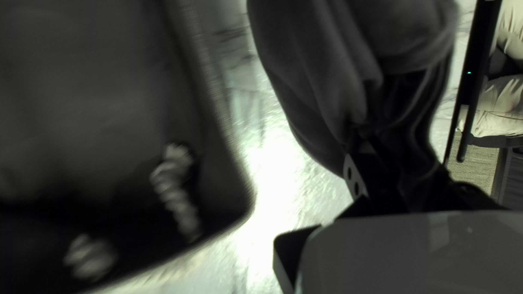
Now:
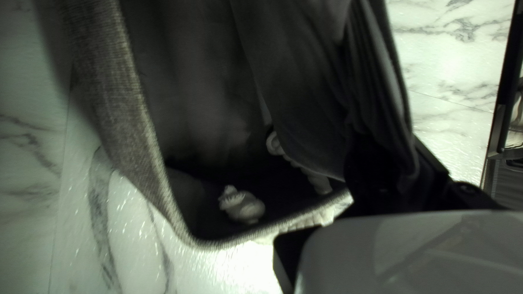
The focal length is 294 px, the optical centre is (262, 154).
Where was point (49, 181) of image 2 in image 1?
out of view
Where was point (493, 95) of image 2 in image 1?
[450, 99]
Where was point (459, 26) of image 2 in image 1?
hidden
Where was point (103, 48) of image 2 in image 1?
out of view
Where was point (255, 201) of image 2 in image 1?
[101, 257]
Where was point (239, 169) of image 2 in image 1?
[128, 203]
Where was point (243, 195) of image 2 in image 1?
[89, 250]
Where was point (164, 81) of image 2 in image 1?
[25, 121]
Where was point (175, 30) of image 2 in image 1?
[31, 65]
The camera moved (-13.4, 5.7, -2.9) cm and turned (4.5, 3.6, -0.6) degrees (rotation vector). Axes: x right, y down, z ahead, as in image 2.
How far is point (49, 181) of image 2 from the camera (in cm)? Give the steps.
In image 1: out of view, so can't triangulate
Depth ≈ 24.9 cm
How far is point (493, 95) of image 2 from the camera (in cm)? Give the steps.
In image 1: (450, 99)
Lens distortion: small
Without the rotation = (450, 99) rotated by (-4.5, -3.6, 0.6) degrees = (423, 126)
Parallax in x = 423 - 493 = -70 px
Pixels from centre = 423 - 262 = 161 px
Depth = (focal length · move right - pixels from centre · move ahead) / parallax = (294 · (-13.4) - 161 · (-2.9)) / (-70) = (-3939.6 - (-466.9)) / (-70) = -3472.7 / (-70) = 49.6 cm
